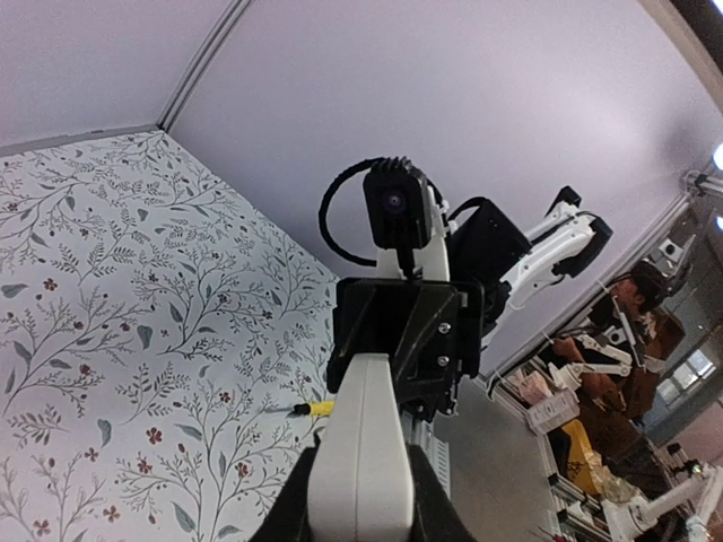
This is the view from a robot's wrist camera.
The z-distance from the camera to point (339, 33) is 68.8 centimetres.
Point (264, 267) appears at a camera distance of 65.1 centimetres.
The camera is separated from point (70, 97) by 46.6 centimetres.
The estimated depth of point (340, 445) from the camera is 7.5 centimetres.
Between point (237, 286) and point (321, 99), the one lying at greater depth is point (321, 99).
The distance from the camera to point (174, 409) is 34.5 centimetres.
As the crow flies, point (237, 286) to point (340, 445) is 52.0 centimetres.
The vector from point (321, 99) to point (70, 97) has a length of 48.6 centimetres.
